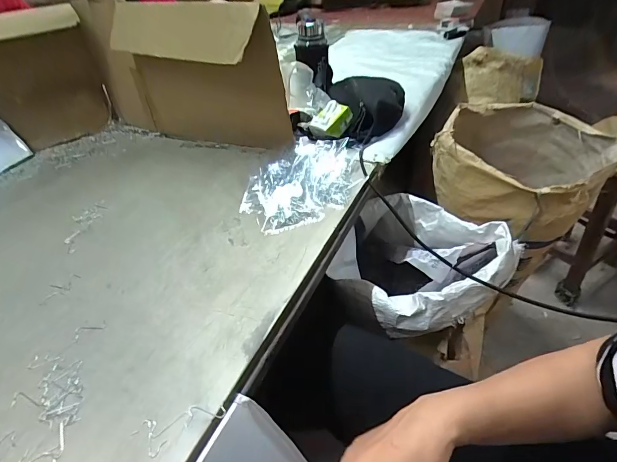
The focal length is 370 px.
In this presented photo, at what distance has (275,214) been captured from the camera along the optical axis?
555 millimetres

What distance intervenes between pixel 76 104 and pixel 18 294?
0.586 meters

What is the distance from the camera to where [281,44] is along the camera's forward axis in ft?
4.041

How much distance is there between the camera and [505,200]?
0.790 m

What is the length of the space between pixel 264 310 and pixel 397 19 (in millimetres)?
2189

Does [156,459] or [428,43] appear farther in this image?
[428,43]

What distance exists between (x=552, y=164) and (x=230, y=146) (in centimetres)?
86.4

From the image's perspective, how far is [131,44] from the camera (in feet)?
2.182

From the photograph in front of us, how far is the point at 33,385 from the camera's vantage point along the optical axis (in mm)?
379

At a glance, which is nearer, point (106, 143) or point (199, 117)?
point (199, 117)

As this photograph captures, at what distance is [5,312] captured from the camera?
1.516ft

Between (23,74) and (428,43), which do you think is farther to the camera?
(428,43)

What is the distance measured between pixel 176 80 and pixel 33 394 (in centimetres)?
55.5

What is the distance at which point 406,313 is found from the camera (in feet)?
1.890

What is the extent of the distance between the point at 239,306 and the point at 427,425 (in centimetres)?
23.2

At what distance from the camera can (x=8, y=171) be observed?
2.534 feet

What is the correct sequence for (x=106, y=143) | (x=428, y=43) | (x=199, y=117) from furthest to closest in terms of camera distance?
(x=428, y=43) → (x=106, y=143) → (x=199, y=117)

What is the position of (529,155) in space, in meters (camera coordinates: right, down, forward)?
(0.608, -0.206, 1.018)

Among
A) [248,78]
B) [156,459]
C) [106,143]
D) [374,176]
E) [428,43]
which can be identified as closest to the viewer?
[156,459]

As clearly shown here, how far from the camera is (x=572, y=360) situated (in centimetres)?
36.1

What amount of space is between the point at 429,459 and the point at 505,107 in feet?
3.176

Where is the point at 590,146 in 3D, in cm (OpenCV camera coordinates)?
(70.8, -21.1, 93.0)

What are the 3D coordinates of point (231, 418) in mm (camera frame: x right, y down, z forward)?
(-73, 177, 351)
